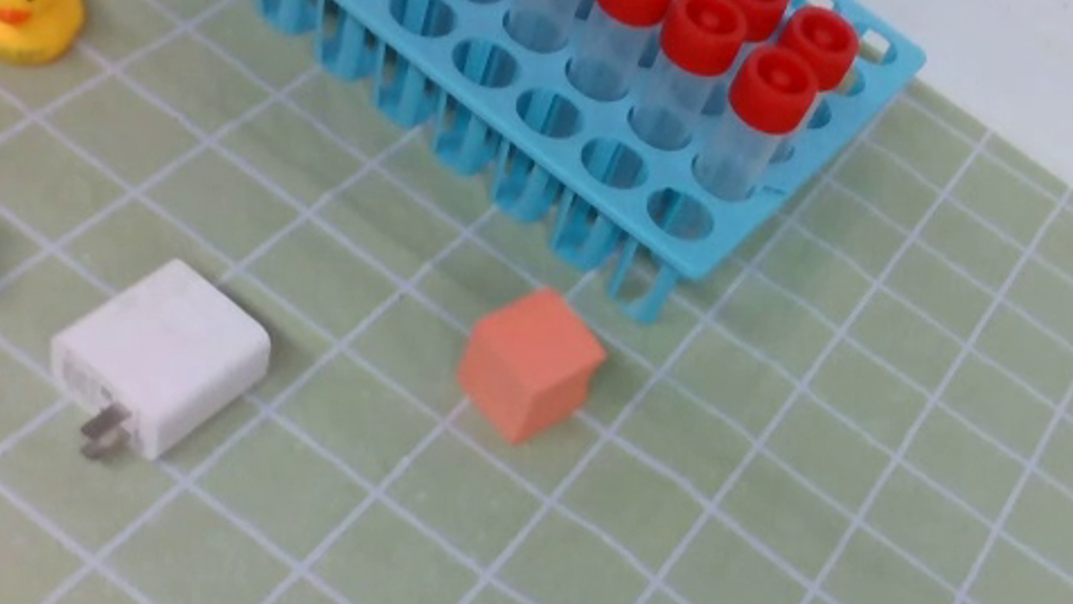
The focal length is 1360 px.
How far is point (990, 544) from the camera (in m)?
0.523
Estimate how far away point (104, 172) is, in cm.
48.4
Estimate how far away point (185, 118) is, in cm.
50.9
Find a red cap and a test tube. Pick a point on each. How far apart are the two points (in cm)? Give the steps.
Red cap: pixel (704, 30), depth ≈ 48.7 cm
Test tube: pixel (774, 86), depth ≈ 49.0 cm
Difference across the image ≈ 3.2 cm
Depth difference = 49.0 - 48.7 = 0.3 cm
Straight-line distance = √(difference across the image² + depth difference²) = √(3.2² + 0.3²) = 3.2 cm
